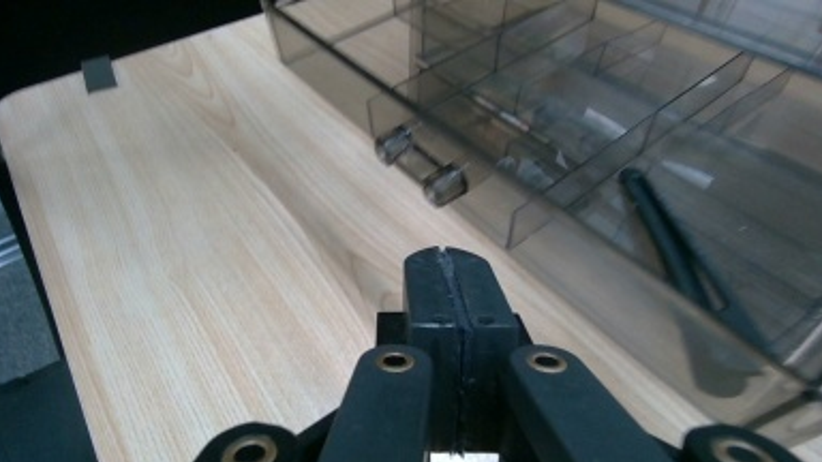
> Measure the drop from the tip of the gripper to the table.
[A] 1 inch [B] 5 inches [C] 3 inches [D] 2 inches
[C]
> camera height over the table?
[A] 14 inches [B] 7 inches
[B]
